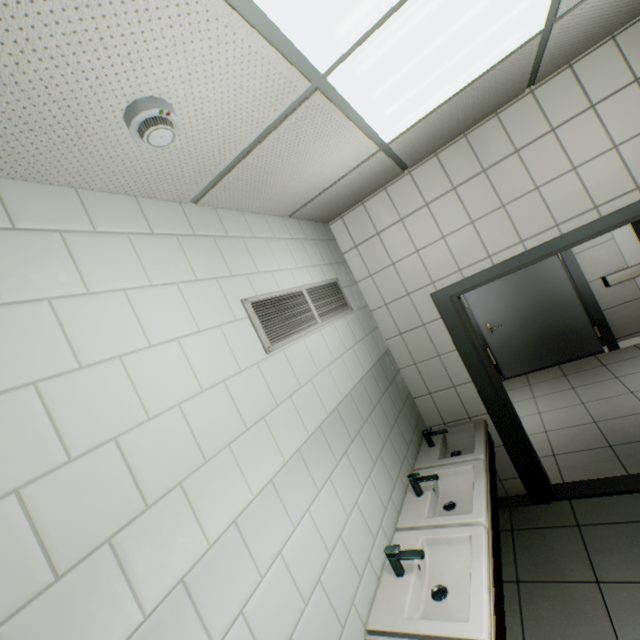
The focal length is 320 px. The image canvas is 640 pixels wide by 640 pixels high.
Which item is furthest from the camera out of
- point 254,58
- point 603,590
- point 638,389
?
point 638,389

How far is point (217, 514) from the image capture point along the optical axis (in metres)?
1.20

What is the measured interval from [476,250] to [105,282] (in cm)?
272

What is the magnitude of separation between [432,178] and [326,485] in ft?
8.49

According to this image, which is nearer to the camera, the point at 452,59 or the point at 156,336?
the point at 156,336

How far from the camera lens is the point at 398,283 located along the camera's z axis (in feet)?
10.3

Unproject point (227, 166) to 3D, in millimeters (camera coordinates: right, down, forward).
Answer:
(-462, -770, 1609)

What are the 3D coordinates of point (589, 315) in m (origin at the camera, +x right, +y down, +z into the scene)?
(4.29, -0.06, 5.09)

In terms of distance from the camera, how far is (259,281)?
6.52 feet

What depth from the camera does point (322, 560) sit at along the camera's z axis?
151 cm

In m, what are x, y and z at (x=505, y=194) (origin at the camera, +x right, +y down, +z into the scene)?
(1.52, -1.02, 2.61)

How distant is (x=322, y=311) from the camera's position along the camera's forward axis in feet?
8.02

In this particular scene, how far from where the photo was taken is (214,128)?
1.30 m

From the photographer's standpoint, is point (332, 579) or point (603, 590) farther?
point (603, 590)

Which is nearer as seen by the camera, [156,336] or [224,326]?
[156,336]

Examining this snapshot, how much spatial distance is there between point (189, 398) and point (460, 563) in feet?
5.55

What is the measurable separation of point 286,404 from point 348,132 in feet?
5.09

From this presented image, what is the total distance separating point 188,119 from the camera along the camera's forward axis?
119cm

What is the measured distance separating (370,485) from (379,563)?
402mm

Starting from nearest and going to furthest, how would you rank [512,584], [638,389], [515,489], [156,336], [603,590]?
[156,336] < [603,590] < [512,584] < [515,489] < [638,389]

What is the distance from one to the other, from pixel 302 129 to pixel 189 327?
1.10 m

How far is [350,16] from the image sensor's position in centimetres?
109

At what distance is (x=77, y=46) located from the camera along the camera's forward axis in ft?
2.66
